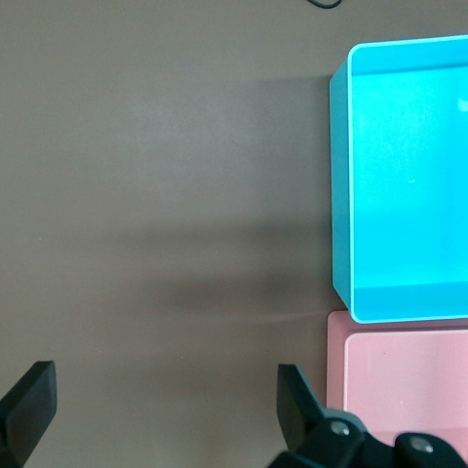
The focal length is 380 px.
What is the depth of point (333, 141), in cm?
49.8
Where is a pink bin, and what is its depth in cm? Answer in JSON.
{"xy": [406, 375], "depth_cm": 56.6}
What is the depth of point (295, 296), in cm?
55.7
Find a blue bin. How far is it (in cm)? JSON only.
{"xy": [417, 109], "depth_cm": 50.6}
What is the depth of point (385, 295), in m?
0.518
